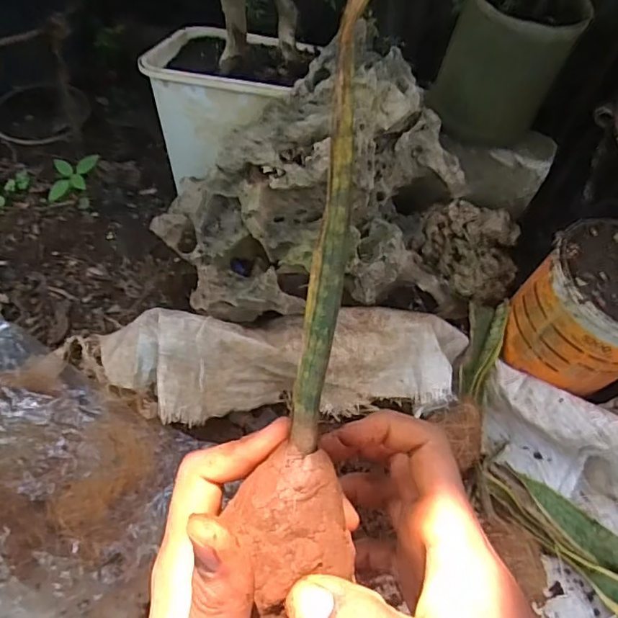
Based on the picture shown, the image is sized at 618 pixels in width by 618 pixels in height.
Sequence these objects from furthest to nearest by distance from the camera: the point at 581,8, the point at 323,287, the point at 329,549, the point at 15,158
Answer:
the point at 15,158 > the point at 581,8 > the point at 323,287 > the point at 329,549

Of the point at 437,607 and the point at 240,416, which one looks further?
the point at 240,416

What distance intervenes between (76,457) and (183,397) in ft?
0.476

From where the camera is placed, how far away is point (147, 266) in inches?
34.25

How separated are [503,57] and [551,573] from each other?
65.5cm

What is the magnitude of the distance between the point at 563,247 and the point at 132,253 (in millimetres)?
649

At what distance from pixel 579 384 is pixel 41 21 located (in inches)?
33.24

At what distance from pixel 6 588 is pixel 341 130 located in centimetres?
55.7

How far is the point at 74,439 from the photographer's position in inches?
25.47

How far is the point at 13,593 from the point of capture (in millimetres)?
519

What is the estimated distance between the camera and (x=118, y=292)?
0.837 metres

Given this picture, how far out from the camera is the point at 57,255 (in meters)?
0.864

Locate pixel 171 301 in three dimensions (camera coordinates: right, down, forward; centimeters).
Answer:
(-22.5, -1.2, 86.8)

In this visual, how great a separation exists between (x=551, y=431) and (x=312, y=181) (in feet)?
1.453

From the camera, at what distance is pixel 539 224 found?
98.1cm

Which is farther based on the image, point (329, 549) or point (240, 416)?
point (240, 416)

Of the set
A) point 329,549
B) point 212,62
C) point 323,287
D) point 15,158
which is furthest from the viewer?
point 15,158

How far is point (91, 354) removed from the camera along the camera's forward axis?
2.469 feet

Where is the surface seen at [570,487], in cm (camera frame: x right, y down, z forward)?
(35.4, 24.2, 71.7)

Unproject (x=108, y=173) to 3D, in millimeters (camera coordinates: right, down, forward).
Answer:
(-350, -237, 924)

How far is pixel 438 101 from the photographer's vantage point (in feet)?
2.558

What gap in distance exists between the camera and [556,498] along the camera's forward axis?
70.5 cm

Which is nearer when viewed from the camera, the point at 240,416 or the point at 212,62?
the point at 240,416
